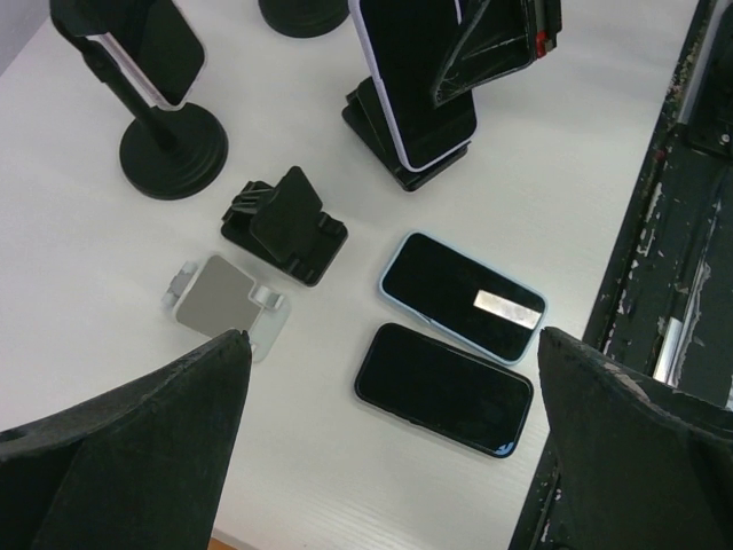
L/R of the light blue case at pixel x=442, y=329 w.r.t. gripper: right
claw tip to the phone at pixel x=425, y=380 distance (meters): 0.30
the round-based pole stand at pixel x=173, y=163 along-axis distance ahead of gripper (meters): 0.33
fingertip advance needed to reach the small black stand at pixel x=281, y=226 (meters): 0.22
the light blue case ahead of fingertips along the gripper's axis (meters): 0.17
